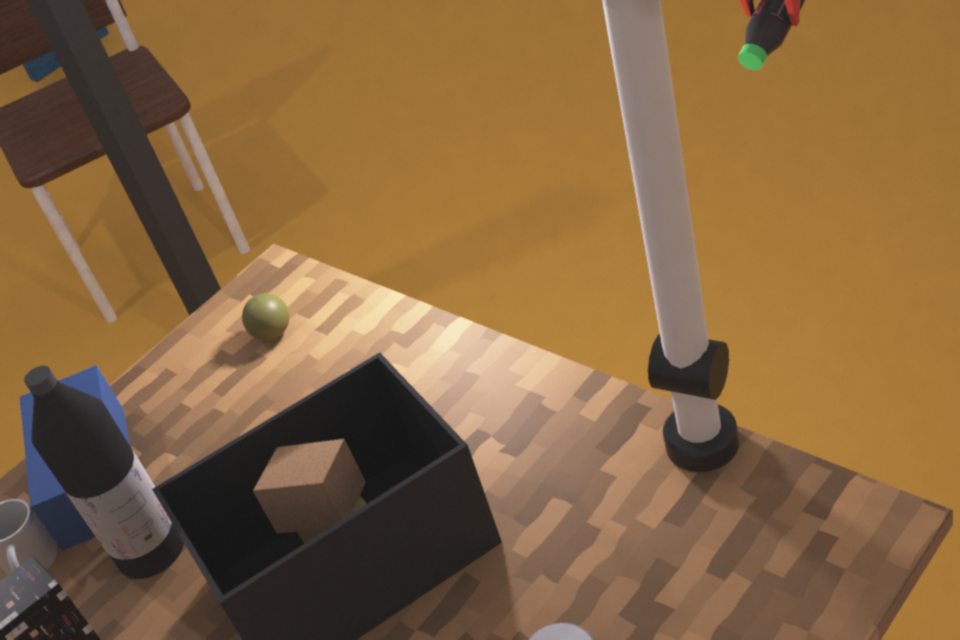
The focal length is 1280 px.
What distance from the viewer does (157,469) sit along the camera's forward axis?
168.8 cm

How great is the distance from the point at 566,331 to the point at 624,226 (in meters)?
0.368

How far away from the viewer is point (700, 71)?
3470mm

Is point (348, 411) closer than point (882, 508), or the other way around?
point (882, 508)

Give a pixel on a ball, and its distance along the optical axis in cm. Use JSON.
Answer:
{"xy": [265, 316], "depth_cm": 178.4}

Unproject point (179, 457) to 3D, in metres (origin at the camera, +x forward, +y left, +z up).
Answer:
(1.695, 0.399, -0.182)

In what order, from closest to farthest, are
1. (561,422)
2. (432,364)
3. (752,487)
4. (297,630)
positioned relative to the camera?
(297,630), (752,487), (561,422), (432,364)

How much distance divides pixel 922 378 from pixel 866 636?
1.333 meters

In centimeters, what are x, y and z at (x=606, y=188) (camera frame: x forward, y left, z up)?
(318.3, -31.5, 32.8)

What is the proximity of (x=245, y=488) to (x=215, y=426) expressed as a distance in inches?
10.32

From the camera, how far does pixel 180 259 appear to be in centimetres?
278.5

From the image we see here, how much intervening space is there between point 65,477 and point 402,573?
393 millimetres

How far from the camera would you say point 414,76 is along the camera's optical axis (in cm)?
380.0

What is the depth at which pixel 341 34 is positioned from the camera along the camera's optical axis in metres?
4.099

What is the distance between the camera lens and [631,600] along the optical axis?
1369mm

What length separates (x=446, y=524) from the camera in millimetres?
1400

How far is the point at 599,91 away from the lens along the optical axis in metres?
3.512

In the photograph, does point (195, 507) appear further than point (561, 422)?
No
